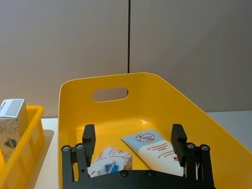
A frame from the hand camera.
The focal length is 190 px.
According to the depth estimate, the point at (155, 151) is 33.1 centimeters from the camera.
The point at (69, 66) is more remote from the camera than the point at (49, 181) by 10.5 centimeters.
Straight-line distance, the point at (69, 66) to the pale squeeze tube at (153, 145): 23.9 centimeters.
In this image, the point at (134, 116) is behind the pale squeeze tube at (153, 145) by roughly 10.8 centimeters.
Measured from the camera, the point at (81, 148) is 14.9 centimeters away.
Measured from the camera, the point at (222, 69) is 44.4 centimeters away.
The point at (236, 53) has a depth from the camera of 42.8 centimeters.
